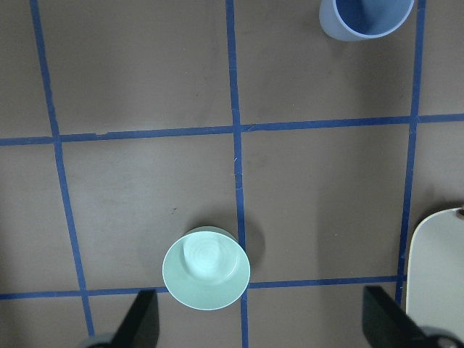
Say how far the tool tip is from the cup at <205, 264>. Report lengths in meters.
0.355
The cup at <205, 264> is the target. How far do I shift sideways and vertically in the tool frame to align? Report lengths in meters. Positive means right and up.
-0.055, -0.115
